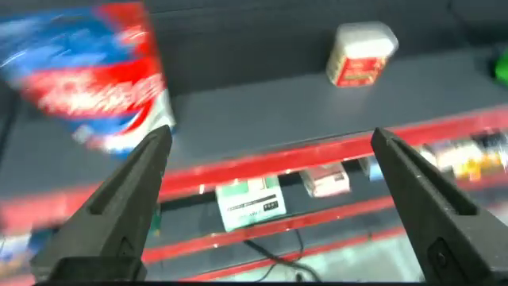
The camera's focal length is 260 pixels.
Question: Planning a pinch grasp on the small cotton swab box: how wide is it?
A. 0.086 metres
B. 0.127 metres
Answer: A.

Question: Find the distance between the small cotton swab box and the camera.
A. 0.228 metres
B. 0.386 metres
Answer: B.

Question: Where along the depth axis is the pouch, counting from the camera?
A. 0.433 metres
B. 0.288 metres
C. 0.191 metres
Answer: B.

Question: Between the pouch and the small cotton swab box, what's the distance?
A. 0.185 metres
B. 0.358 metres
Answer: B.

